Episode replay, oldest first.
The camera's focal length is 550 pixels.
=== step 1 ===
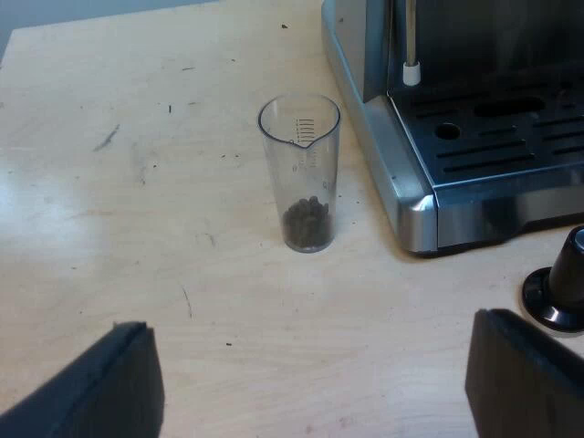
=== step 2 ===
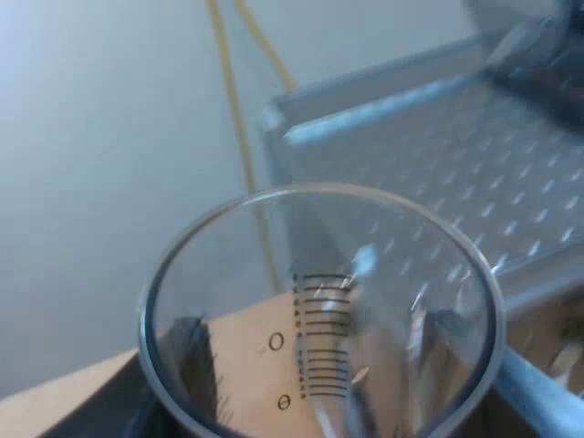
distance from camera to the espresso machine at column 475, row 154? 32.6 cm
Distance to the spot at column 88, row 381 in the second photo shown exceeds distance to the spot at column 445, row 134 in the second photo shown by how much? 31.9 cm
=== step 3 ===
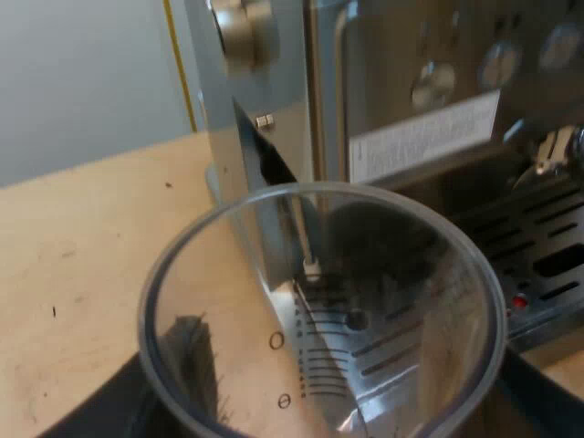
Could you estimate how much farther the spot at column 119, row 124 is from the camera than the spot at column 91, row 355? 66.5 cm
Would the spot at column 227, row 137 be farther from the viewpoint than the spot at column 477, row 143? Yep
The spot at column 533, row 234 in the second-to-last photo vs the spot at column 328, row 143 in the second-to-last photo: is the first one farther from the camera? Nope
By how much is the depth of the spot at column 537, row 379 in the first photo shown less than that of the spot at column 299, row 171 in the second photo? 25.6 cm
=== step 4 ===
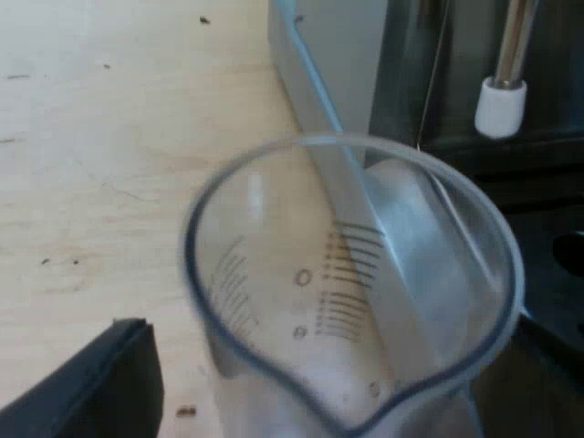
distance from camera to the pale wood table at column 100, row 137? 28.5 cm
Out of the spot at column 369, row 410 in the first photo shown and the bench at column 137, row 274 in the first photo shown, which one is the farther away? The bench at column 137, row 274 in the first photo shown
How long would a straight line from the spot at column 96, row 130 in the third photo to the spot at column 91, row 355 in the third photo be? 76.1 cm
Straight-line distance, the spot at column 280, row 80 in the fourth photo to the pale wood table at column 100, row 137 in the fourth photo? 11.0 cm
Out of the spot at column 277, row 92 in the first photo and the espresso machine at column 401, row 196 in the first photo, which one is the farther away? The spot at column 277, row 92 in the first photo
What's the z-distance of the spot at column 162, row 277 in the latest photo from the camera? 22.4 cm
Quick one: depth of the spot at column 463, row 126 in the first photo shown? 41.6 cm
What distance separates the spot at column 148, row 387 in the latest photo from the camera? 11.4 cm
